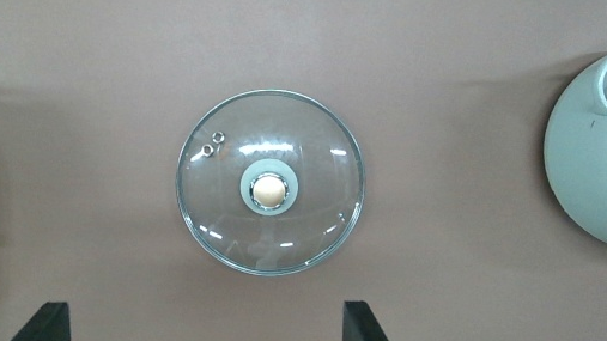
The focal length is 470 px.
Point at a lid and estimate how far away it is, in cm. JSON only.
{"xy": [269, 180], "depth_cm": 54.6}
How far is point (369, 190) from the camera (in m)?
0.594
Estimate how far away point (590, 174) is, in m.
0.483
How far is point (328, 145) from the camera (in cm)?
59.3
